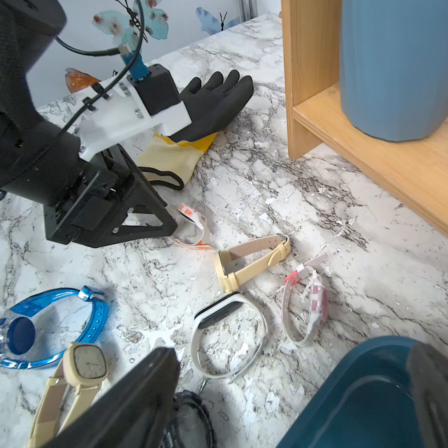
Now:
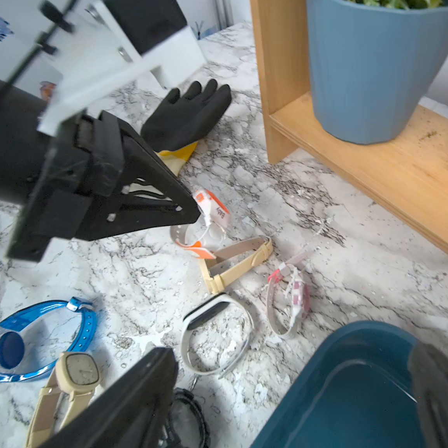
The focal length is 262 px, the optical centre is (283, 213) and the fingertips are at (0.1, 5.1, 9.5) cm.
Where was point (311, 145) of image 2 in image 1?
[336, 140]
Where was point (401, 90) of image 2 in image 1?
[443, 82]
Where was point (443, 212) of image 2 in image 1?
out of view
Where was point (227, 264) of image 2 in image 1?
[242, 262]
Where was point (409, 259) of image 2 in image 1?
[438, 268]
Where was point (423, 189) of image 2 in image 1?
out of view
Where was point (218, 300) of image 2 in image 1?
[232, 300]
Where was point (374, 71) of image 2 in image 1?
[417, 59]
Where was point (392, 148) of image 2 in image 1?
[425, 147]
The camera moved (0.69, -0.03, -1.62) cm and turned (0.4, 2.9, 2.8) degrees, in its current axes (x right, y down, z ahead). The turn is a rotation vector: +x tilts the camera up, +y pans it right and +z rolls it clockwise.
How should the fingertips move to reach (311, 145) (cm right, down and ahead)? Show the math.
Match in image 1: (336, 140)
Lens distortion: small
Corrected for the turn = (336, 140) rotated by (-0.4, -2.9, -2.8) degrees = (319, 140)
Disparity in x = 319 - 311 = 8 px, too small to triangulate
Depth ≈ 28.4 cm
Right of the camera ≈ 3.0 cm
Down from the camera ≈ -6.9 cm
From the fingertips = (right, down, depth) - fingertips = (3.0, -6.9, 28.4) - (0.1, 5.1, 9.5) = (2.9, -12.0, 18.9) cm
If I closed now, would that point be between the fingertips? no
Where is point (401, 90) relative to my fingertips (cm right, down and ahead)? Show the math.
Match in image 1: (443, 82)
Lens distortion: small
Corrected for the turn = (443, 82) rotated by (-0.4, -2.9, -2.8) degrees = (419, 81)
Disparity in x = 419 - 401 = 18 px
Pixels from centre = 419 - 283 = 136 px
Depth = (focal length * move right - pixels from centre * move ahead) / disparity = (262 * 0.69 - 136 * (-1.62)) / 18 = (180.78 - (-220.32)) / 18 = 401.1 / 18 = 22.3 cm
Right of the camera ≈ 10.0 cm
Down from the camera ≈ -9.8 cm
From the fingertips = (right, down, depth) - fingertips = (10.0, -9.8, 22.3) - (0.1, 5.1, 9.5) = (9.9, -14.9, 12.8) cm
If I closed now, would that point be between the fingertips? no
